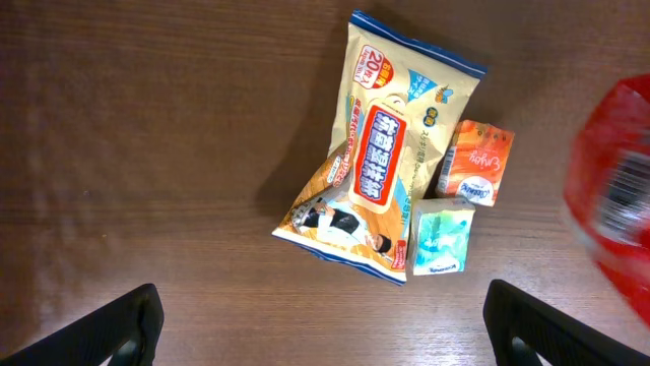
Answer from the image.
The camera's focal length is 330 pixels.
the small packet near 481,142 distance from fingertips	27.5 centimetres
pre-approach fingertip alignment for the snack packet near 409,82	7.7 centimetres right, 2.2 centimetres up
tool tip to the snack packet near 409,82 along axis	24.0 centimetres
